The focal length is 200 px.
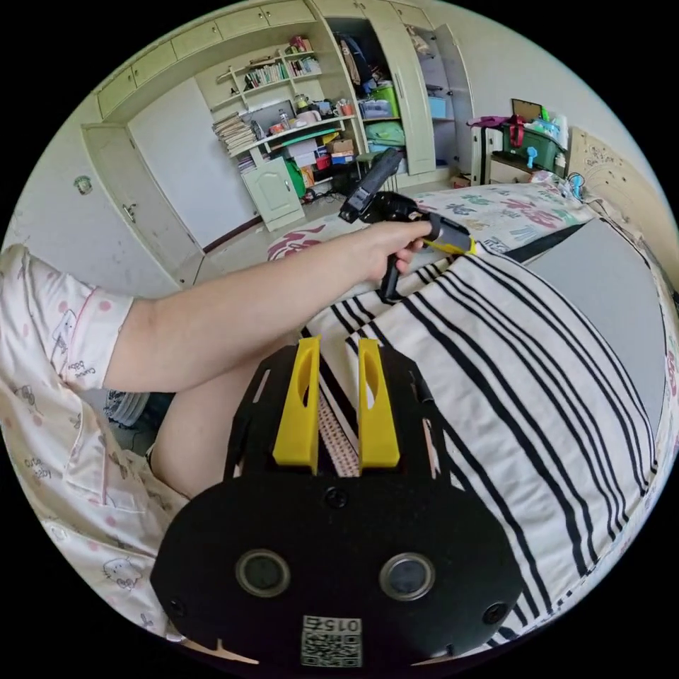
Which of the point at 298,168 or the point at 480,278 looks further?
the point at 298,168

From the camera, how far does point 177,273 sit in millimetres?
1989

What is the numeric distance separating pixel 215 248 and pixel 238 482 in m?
3.919

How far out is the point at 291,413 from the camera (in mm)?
74

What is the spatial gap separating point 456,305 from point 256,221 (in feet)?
11.513

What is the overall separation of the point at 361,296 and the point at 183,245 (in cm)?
335.4

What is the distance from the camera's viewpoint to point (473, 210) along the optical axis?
51.4 centimetres

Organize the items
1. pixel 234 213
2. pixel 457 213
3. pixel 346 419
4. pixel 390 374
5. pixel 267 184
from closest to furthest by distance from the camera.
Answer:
pixel 390 374 → pixel 346 419 → pixel 457 213 → pixel 267 184 → pixel 234 213

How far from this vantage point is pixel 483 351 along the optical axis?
23.8 cm

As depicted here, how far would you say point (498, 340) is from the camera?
0.238m

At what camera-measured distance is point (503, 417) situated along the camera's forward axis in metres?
0.182

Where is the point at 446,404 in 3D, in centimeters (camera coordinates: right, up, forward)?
(13.6, -7.6, 21.9)

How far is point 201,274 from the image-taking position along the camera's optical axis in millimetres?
2404

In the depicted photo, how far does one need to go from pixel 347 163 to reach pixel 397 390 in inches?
121.48

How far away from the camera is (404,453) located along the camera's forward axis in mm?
60

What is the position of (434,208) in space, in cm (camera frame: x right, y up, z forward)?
(34.2, 47.0, 55.6)

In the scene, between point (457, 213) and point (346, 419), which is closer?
point (346, 419)

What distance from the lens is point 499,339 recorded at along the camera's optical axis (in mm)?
238

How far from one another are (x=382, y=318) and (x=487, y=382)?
187mm

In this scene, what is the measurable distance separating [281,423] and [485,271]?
1.418ft

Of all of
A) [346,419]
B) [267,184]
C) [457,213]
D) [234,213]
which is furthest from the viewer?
[234,213]

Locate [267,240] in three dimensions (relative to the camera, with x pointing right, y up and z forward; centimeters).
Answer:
(-90.7, 133.1, 231.9)

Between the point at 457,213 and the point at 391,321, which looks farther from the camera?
the point at 457,213
